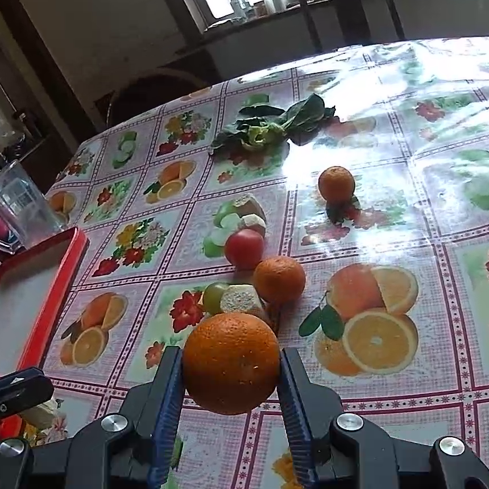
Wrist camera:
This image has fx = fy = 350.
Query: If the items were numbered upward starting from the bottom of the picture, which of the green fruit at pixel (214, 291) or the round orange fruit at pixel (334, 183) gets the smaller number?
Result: The green fruit
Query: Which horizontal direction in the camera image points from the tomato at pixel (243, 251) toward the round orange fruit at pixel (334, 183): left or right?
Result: Right
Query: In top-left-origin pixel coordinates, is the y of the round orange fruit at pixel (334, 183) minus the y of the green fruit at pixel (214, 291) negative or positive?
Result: Negative
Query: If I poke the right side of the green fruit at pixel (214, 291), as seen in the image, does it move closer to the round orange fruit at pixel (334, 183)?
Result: No
